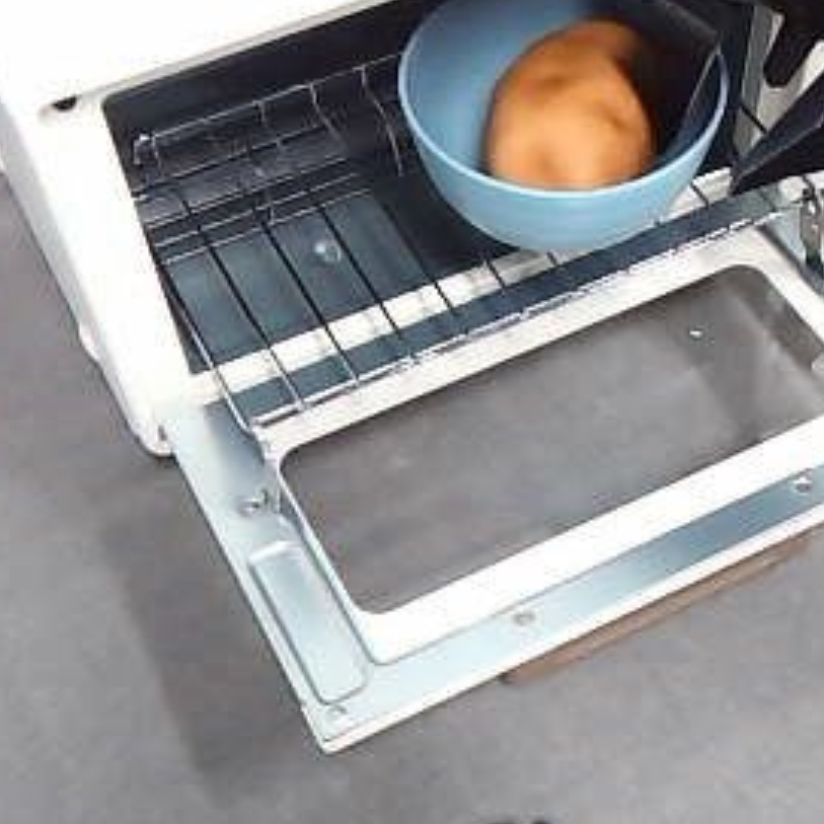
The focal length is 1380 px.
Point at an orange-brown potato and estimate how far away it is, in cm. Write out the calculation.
Pixel: (573, 107)
Edge pixels: (494, 104), (646, 104)
Size in the image = 646 − 494 = 152 px
Actual size ≈ 5.7 cm
Distance = focal length × actual size / size in the image = 1380 × 5.7 / 152 = 51.8 cm
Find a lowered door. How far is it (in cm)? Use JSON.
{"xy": [287, 545], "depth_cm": 50.9}
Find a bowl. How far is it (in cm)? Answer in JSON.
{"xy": [527, 202], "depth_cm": 49.8}
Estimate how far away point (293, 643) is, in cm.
48.4
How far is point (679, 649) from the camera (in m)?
0.537
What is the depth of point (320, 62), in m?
0.626
